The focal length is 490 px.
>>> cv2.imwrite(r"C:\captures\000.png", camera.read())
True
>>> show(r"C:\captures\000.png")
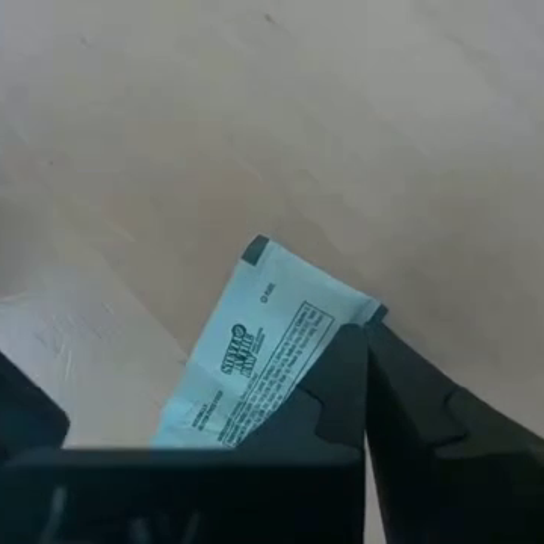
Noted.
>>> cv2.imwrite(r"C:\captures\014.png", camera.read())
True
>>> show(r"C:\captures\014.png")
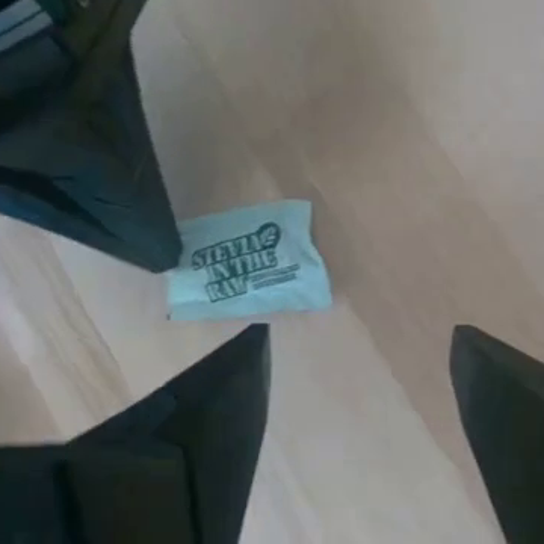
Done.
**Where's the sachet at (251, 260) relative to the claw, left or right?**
Left.

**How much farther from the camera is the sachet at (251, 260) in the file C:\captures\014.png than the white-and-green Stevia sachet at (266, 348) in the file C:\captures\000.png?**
2.0 inches.

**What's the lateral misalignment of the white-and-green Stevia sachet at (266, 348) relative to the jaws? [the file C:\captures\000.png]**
Left 0.8 inches.

